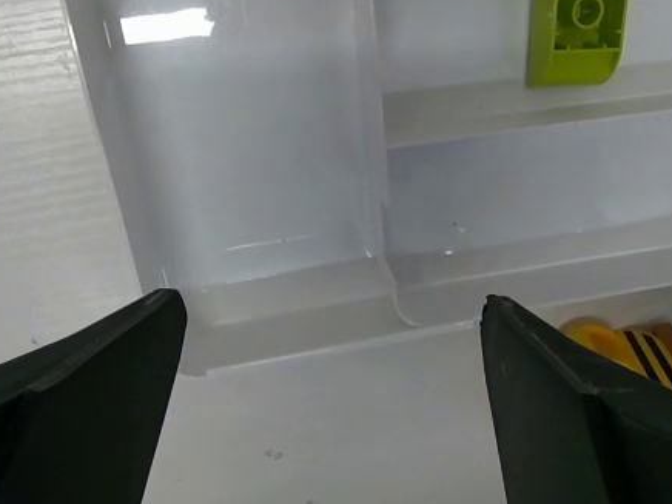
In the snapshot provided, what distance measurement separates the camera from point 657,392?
85 millimetres

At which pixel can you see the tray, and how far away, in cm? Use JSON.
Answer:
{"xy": [273, 309], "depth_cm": 28.9}

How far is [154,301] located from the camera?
0.134 m

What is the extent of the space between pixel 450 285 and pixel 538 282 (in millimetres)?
43

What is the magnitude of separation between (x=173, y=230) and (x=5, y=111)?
81 mm

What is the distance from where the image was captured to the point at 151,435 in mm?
130

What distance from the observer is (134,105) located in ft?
0.812

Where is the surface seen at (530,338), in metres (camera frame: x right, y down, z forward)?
(0.035, 0.016, 0.108)

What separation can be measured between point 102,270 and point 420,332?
0.144 m

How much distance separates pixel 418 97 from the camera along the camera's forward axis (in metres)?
0.261

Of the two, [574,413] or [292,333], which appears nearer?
[574,413]

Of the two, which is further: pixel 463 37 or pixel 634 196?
pixel 634 196

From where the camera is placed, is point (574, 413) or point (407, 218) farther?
point (407, 218)

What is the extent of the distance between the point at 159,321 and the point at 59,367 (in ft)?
0.125

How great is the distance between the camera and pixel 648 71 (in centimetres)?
27.1

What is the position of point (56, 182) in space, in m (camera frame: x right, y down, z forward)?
(-0.118, -0.029, 0.257)

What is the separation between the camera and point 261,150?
0.861 ft

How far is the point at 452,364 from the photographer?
31.9 centimetres
